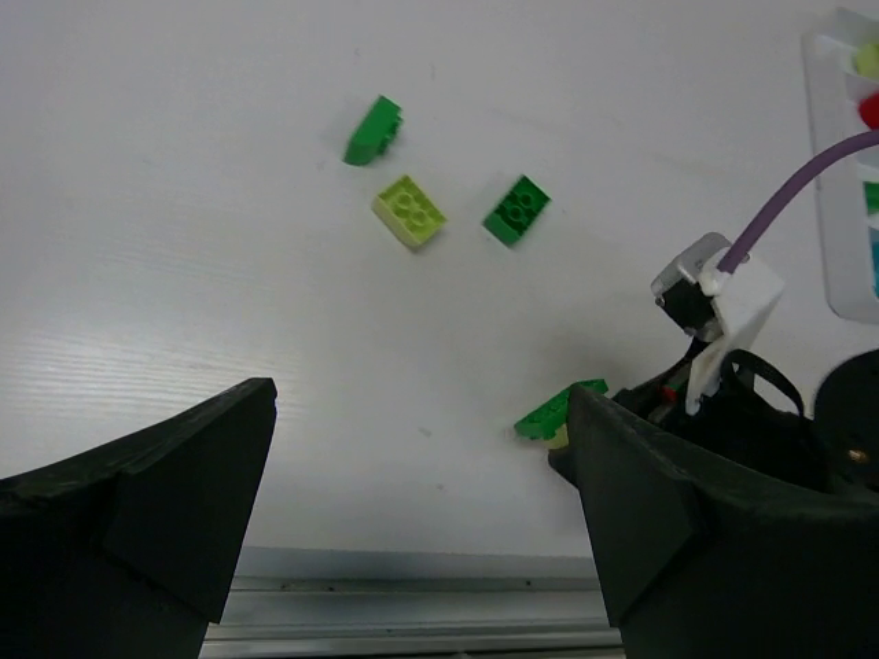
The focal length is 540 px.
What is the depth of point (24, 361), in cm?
32.2
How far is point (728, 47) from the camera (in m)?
0.566
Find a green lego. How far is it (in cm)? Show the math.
Pixel: (372, 131)
Edges: (354, 165), (395, 103)
Apparent size = sqrt((395 - 354)**2 + (165 - 103)**2) = 74 px
Real size ~ 5.4 cm
Depth = focal length * real size / apparent size = 540 * 5.4 / 74 = 39.4 cm
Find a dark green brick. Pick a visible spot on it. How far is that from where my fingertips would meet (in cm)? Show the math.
Where the fingertips would meet: at (417, 395), depth ~ 14.9 cm
Dark green brick: at (517, 210), depth ~ 42.4 cm
Ahead = object depth - fingertip depth = 42.4 - 14.9 = 27.5 cm
Right of the fingertips ~ 6.7 cm
Down from the fingertips ~ -11.4 cm
Total distance = sqrt(ahead**2 + right**2 + down**2) = sqrt(27.5**2 + 6.7**2 + (-11.4)**2) = 30.5 cm
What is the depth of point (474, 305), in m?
0.418
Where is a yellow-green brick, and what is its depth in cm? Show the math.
Pixel: (409, 212)
Edges: (386, 188), (430, 239)
Apparent size = sqrt((430 - 386)**2 + (239 - 188)**2) = 67 px
Real size ~ 5.1 cm
Depth = focal length * real size / apparent size = 540 * 5.1 / 67 = 41.1 cm
